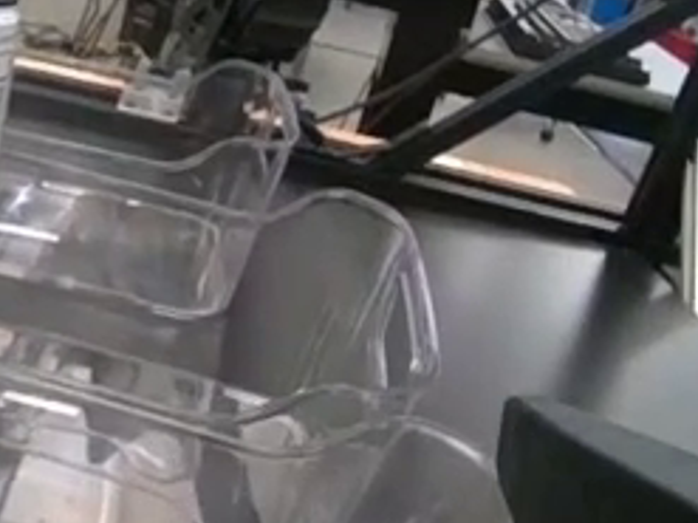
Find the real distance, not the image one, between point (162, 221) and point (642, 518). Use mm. 456 mm.
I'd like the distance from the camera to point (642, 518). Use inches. 3.6 in.
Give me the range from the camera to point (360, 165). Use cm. 80.4 cm.
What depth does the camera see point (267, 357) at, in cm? 43.8 cm.
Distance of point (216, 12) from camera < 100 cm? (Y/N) Y.
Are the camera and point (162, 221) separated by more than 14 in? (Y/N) Y.
